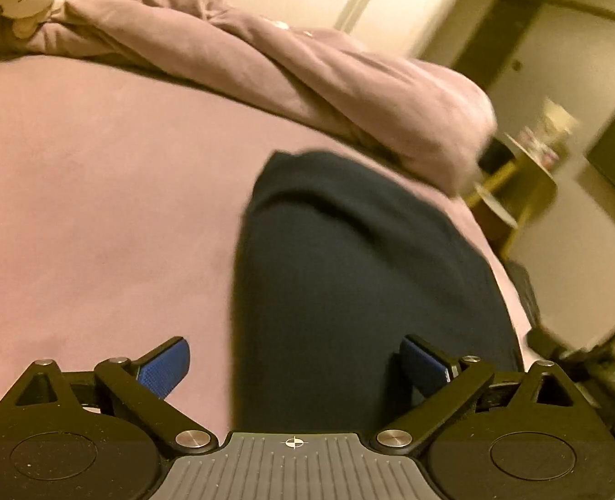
The surface at (488,228) and the surface at (492,9): which of them is farther from the lens?
Answer:
The surface at (492,9).
Estimate the camera's range to the surface at (490,119).
Answer:
70.4 cm.
depth from camera for the surface at (128,202)
Answer:
29.6 cm.
